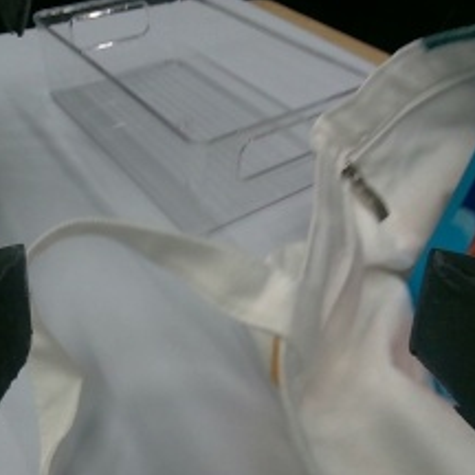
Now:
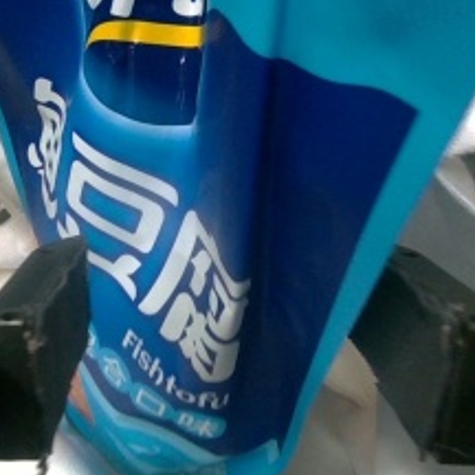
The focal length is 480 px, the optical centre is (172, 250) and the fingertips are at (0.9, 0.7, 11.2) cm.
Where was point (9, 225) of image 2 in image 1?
[387, 223]
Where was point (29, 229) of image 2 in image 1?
[407, 231]
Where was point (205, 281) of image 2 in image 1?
out of view
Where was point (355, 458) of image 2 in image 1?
out of view
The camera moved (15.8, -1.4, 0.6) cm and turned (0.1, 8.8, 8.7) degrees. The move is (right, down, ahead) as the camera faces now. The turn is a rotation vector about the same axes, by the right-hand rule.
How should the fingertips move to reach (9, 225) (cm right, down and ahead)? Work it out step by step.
Same point in image 1: (387, 223)
Lens distortion: small
Corrected for the turn = (387, 223) rotated by (-0.1, -8.8, -8.7) degrees = (298, 200)
Parallax in x = 298 − 9 = 289 px
Pixels from centre = 298 − 172 = 126 px
Depth = (focal length × move right − pixels from centre × move ahead) ÷ parallax = (480 × 15.8 − 126 × 0.6) ÷ 289 = (7584 − 75.6) ÷ 289 = 7508.4 ÷ 289 = 26.0 cm
Right of the camera = (x − centre x) × depth ÷ focal length = (9 − 172) × 26.0 ÷ 480 = -8.8 cm
Down from the camera = (y − centre y) × depth ÷ focal length = (225 − 250) × 26.0 ÷ 480 = -1.4 cm
Offset = (right, down, depth) − fingertips = (-8.8, -1.4, 26.0) − (0.9, 0.7, 11.2) = (-9.7, -2.1, 14.8) cm
Between the fingers? no
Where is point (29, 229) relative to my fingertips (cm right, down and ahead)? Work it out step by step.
Same point in image 1: (407, 231)
Lens distortion: small
Corrected for the turn = (407, 231) rotated by (-0.1, -8.8, -8.7) degrees = (317, 205)
Parallax in x = 317 − 29 = 288 px
Pixels from centre = 317 − 172 = 145 px
Depth = (focal length × move right − pixels from centre × move ahead) ÷ parallax = (480 × 15.8 − 145 × 0.6) ÷ 288 = (7584 − 87) ÷ 288 = 7497 ÷ 288 = 26.0 cm
Right of the camera = (x − centre x) × depth ÷ focal length = (29 − 172) × 26.0 ÷ 480 = -7.7 cm
Down from the camera = (y − centre y) × depth ÷ focal length = (229 − 250) × 26.0 ÷ 480 = -1.1 cm
Offset = (right, down, depth) − fingertips = (-7.7, -1.1, 26.0) − (0.9, 0.7, 11.2) = (-8.6, -1.8, 14.8) cm
Between the fingers? no
